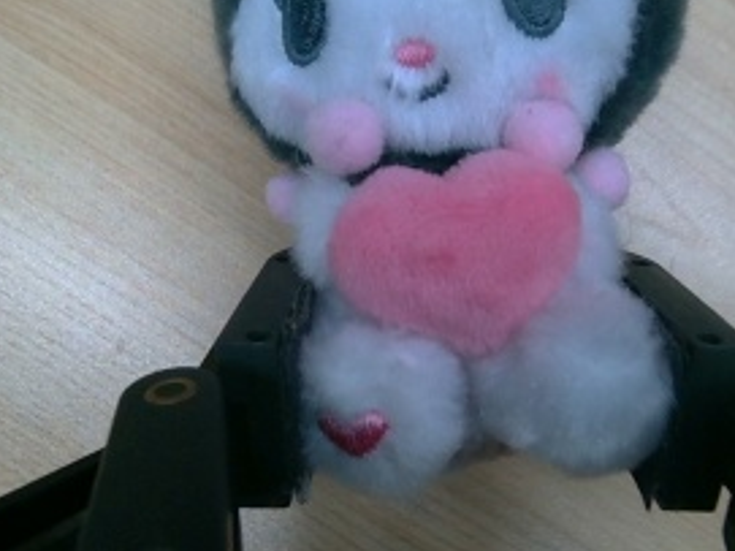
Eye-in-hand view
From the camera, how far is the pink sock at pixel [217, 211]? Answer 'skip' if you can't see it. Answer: skip
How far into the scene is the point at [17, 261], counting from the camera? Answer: 12.2 centimetres.
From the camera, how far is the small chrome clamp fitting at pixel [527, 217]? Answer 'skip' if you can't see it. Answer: skip
